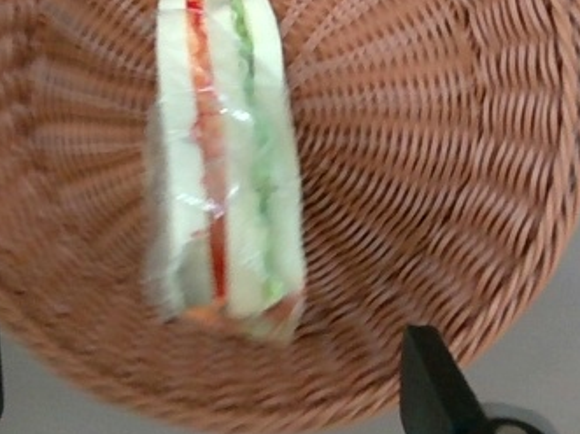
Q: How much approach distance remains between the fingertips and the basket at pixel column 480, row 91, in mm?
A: ~158 mm
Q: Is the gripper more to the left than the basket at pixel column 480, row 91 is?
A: yes
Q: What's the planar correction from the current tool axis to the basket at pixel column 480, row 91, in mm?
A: right: 116 mm, then up: 39 mm
